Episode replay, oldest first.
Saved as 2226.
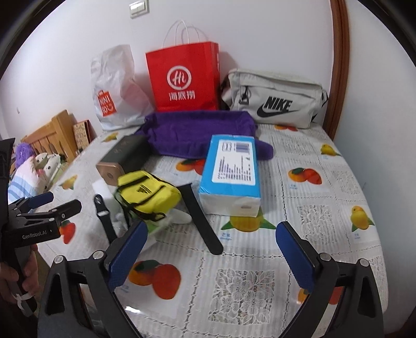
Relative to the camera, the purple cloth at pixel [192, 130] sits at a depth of 47.5 centimeters.
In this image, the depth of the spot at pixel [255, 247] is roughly 21.0 centimeters.
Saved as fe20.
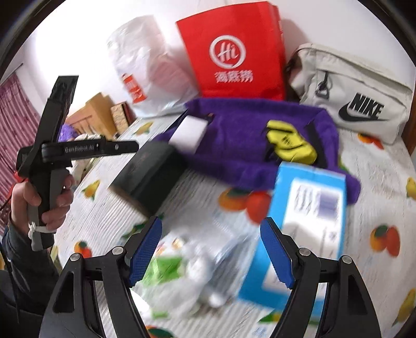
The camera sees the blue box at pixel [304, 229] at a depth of 12.6 centimeters.
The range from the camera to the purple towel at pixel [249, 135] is 30.8 centimeters.
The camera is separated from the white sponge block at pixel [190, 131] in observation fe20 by 30.2 centimeters.
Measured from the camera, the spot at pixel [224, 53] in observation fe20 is 28.6 centimeters away.
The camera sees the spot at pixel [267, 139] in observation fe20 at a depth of 25.4 centimeters.
